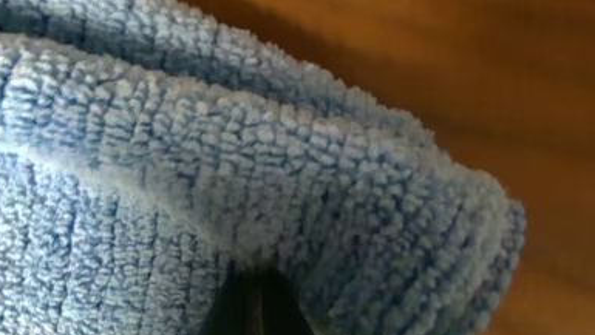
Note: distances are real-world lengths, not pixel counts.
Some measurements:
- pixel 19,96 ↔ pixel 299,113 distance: 5 centimetres
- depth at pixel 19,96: 8 centimetres
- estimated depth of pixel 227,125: 9 centimetres
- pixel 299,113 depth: 9 centimetres
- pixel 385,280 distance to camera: 9 centimetres
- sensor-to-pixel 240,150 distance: 9 centimetres
